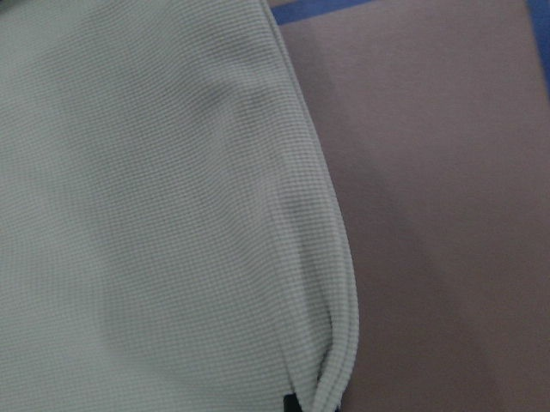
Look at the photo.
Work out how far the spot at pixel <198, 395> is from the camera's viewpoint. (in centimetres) 16.7
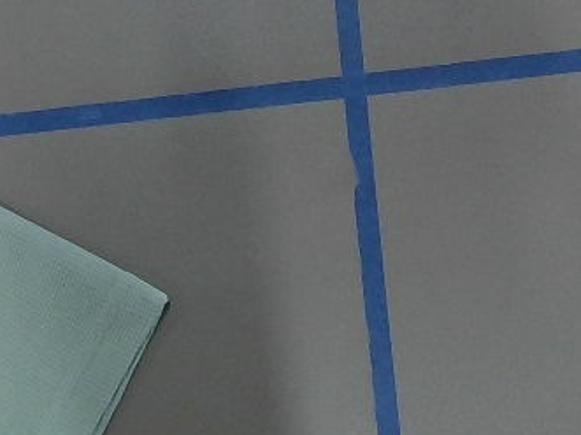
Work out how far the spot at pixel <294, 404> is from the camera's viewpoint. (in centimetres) 36.4
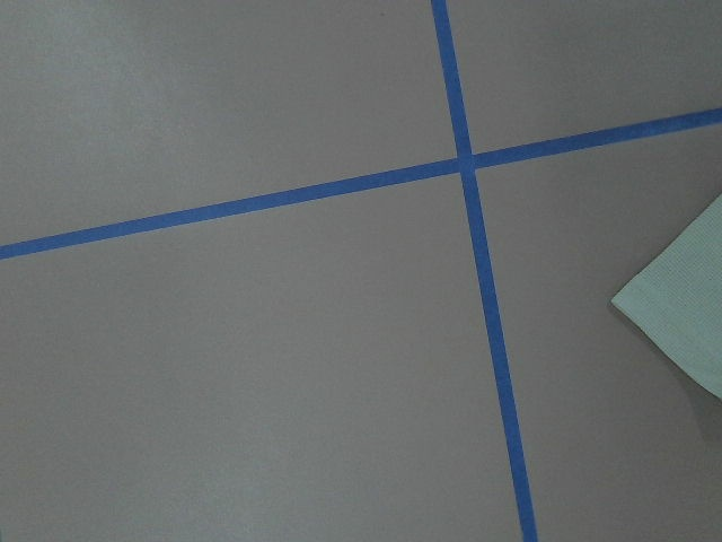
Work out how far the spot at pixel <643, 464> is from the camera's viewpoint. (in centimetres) 34.3
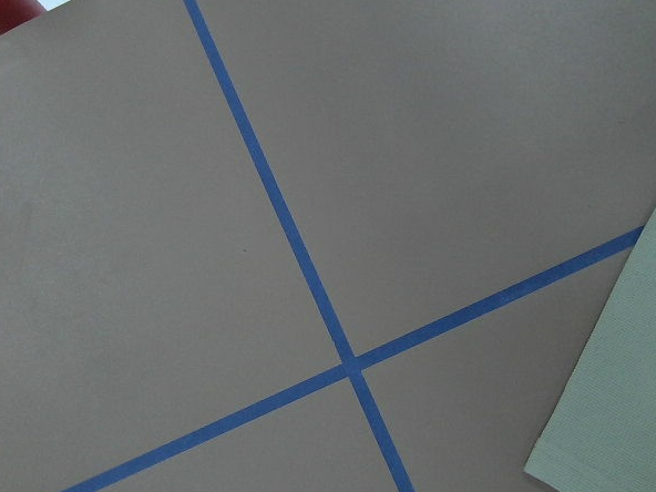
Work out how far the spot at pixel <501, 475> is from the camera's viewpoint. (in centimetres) 34.1
